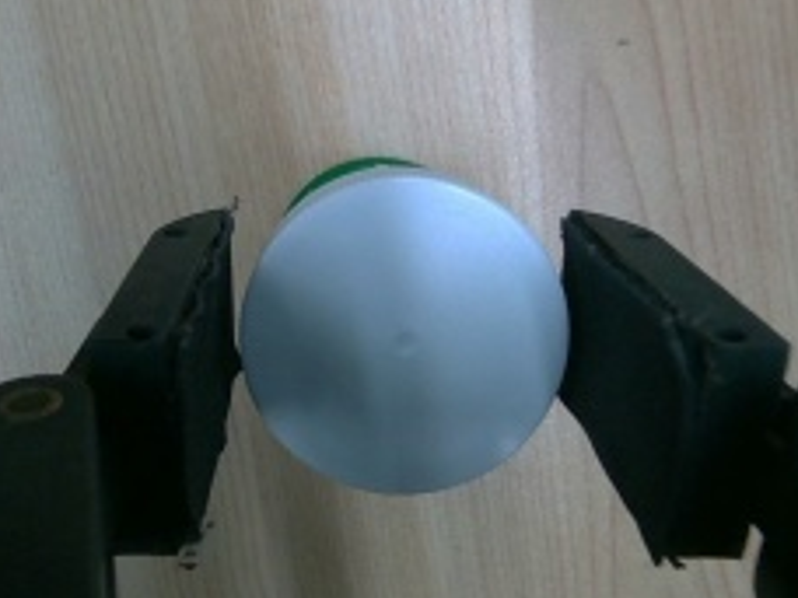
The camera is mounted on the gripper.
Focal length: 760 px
The z-distance from the camera to the small round can is 3 inches.
